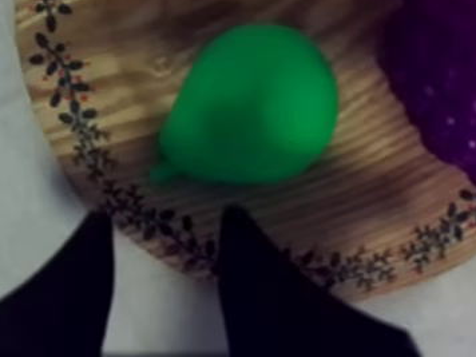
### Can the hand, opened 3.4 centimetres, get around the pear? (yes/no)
No

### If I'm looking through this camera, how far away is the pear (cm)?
Maybe 19.3 centimetres.

